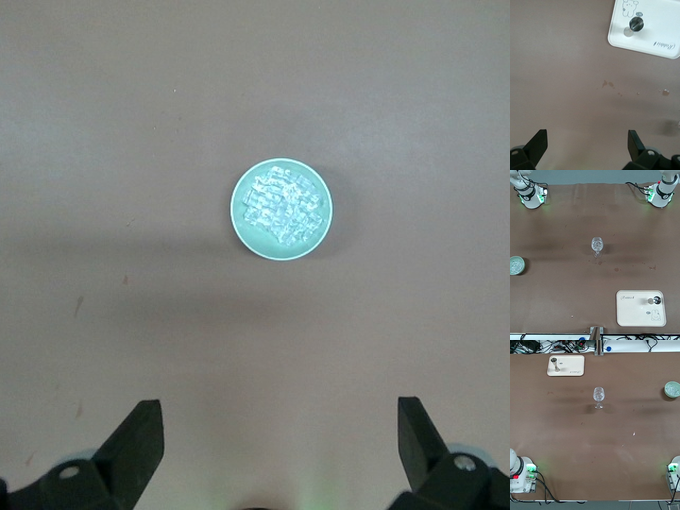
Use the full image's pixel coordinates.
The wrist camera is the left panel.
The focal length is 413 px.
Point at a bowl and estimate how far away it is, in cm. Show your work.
Pixel: (283, 207)
Edge pixels: (231, 209), (333, 209)
Span in the image = 333 - 231 = 102 px
Real span: about 13.7 cm
Depth = focal length * real span / span in the image = 413 * 13.7 / 102 = 55.5 cm
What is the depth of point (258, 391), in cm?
64.9
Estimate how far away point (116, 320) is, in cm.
62.7
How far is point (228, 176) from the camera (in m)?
0.59
